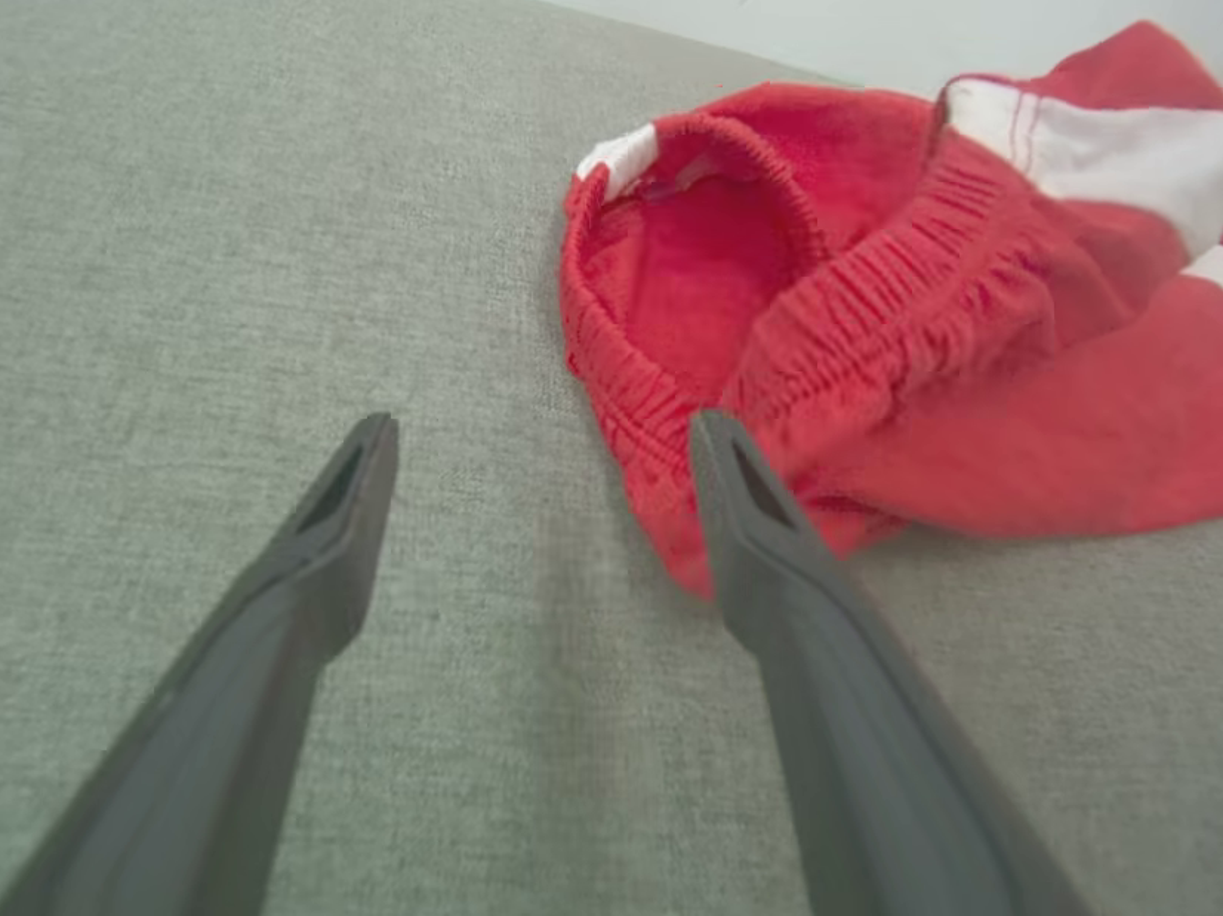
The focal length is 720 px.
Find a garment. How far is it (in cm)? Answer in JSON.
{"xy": [943, 281], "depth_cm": 13.8}
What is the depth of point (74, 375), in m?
0.148
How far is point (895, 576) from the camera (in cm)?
17.1
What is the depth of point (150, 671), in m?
0.121
